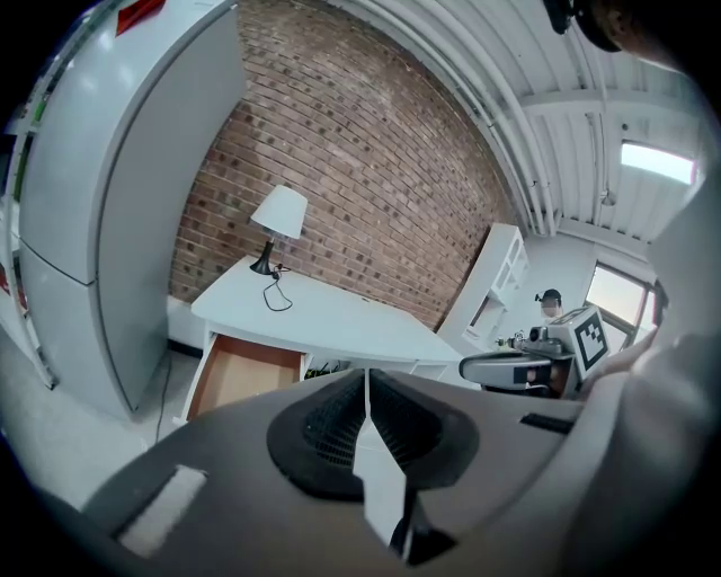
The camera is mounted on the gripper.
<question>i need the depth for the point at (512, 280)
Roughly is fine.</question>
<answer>Around 161 cm.</answer>
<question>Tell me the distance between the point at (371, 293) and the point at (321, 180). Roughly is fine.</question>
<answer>Around 79 cm.</answer>
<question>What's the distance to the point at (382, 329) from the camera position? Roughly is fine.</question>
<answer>Around 75 cm.</answer>
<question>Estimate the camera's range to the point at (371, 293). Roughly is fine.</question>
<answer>Around 121 cm.</answer>
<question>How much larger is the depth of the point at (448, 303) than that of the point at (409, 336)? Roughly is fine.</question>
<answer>Around 85 cm.</answer>
